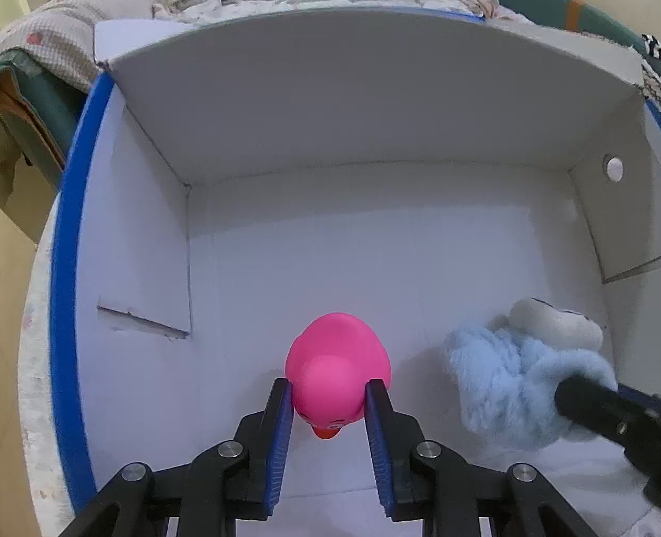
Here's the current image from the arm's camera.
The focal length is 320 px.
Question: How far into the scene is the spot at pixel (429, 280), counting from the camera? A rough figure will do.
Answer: 200 millimeters.

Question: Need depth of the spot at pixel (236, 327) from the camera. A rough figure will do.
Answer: 190 millimeters.

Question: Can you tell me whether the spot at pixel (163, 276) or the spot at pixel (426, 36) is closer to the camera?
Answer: The spot at pixel (426, 36).

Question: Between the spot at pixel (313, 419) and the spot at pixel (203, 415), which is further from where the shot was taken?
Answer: The spot at pixel (203, 415).

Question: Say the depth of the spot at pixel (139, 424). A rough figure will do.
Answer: 107 millimeters.

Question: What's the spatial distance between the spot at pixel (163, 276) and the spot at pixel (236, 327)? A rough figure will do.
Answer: 55 millimeters.

